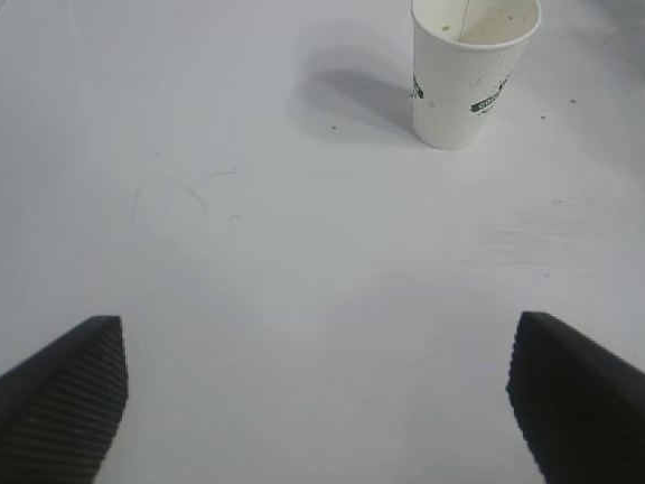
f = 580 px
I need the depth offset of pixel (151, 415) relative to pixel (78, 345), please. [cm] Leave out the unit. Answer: 27.0
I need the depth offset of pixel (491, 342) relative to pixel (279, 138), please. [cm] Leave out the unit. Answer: -10.1
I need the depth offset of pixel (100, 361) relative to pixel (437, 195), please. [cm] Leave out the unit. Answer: -35.5
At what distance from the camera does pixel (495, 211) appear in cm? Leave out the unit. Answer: 45.8
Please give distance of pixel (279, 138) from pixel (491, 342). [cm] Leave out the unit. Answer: 24.2
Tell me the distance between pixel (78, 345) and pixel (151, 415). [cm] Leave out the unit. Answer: 29.3
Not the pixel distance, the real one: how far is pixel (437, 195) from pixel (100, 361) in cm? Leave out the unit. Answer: 38.5
